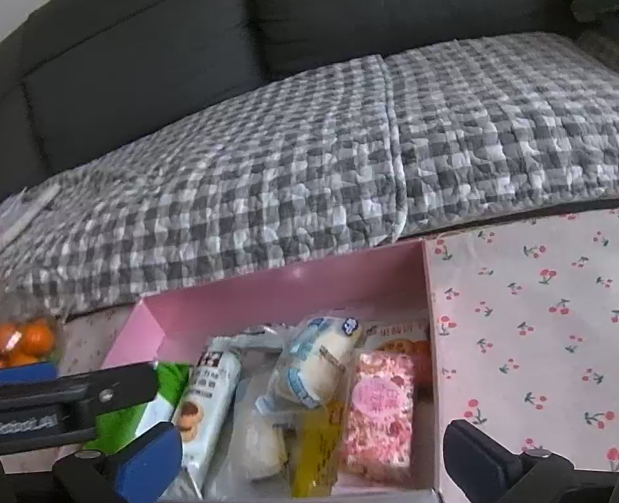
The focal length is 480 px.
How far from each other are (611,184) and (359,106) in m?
0.310

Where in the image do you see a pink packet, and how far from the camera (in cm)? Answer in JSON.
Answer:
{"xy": [377, 415], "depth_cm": 22.6}

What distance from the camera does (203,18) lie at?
860mm

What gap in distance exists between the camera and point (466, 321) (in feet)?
1.056

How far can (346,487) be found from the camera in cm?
20.5

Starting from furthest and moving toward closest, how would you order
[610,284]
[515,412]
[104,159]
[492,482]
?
[104,159] → [610,284] → [515,412] → [492,482]

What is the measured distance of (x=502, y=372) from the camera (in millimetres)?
274

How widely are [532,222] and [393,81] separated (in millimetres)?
367

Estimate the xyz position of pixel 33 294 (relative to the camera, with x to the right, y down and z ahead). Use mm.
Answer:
(-311, 40, 479)

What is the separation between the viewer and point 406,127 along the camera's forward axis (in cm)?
46.2

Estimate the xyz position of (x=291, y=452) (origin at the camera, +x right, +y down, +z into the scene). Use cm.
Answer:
(-1.0, 11.4, 25.8)

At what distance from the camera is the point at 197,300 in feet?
1.309

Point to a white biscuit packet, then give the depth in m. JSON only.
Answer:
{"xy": [209, 408], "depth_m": 0.298}

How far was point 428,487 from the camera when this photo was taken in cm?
19.6

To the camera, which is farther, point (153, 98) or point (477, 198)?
point (153, 98)

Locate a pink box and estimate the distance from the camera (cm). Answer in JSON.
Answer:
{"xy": [196, 311], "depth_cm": 40.5}

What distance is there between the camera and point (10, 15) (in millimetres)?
1052

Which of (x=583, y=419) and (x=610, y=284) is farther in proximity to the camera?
(x=610, y=284)

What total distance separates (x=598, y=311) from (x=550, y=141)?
0.547ft

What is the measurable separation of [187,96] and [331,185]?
587 millimetres
